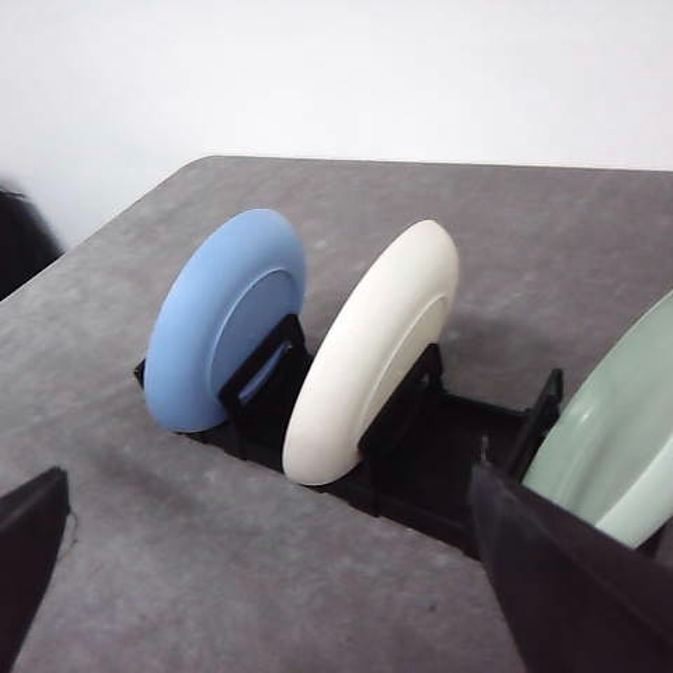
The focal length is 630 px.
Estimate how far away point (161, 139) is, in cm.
117.3
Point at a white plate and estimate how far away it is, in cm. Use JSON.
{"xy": [373, 354], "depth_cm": 34.9}
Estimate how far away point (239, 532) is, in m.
0.485
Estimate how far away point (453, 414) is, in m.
0.498
